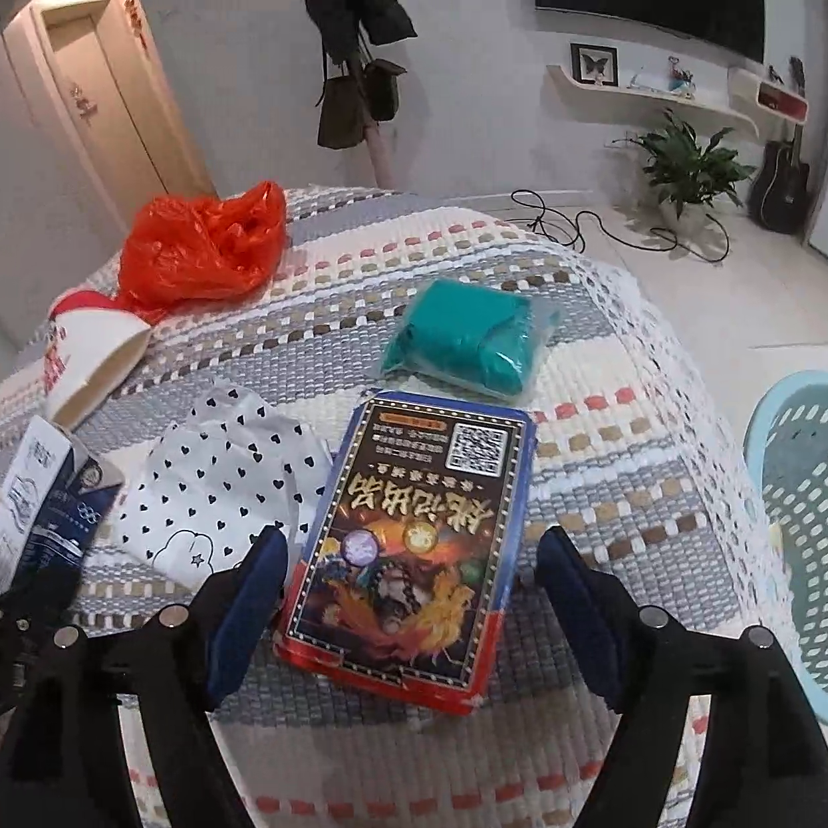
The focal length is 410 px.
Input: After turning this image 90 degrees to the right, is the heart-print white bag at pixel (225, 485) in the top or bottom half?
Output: top
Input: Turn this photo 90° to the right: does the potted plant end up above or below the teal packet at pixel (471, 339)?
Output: below
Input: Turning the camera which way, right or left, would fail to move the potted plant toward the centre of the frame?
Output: left
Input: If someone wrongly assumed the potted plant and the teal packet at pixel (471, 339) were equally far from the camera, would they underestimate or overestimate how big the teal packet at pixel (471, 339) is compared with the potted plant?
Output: overestimate
